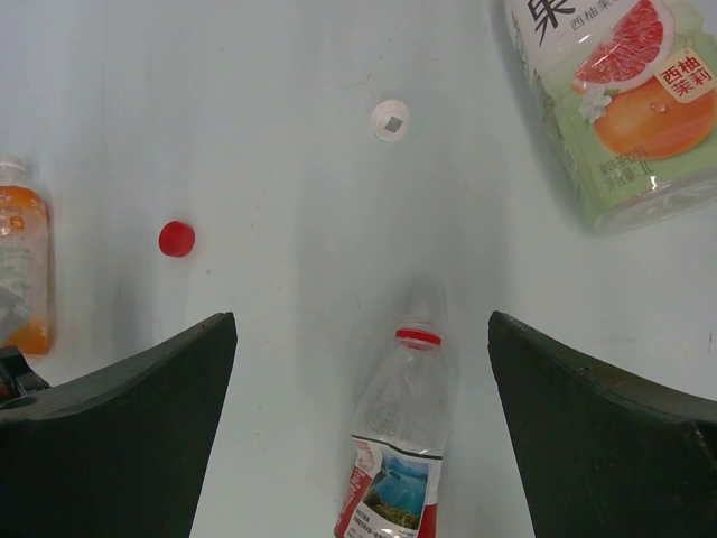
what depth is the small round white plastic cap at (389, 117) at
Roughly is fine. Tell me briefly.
Depth: 345 mm.
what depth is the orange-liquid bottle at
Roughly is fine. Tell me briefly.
Depth: 433 mm.
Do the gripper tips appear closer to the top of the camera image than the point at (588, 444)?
Yes.
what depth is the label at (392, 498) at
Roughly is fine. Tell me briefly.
Depth: 243 mm.
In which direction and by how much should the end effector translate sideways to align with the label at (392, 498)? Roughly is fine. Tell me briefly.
I'd say 17 mm to the right.
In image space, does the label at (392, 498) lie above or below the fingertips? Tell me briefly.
In the image, the label at (392, 498) is below the fingertips.
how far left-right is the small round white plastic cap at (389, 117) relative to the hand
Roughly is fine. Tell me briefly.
Approximately 22 mm to the right.
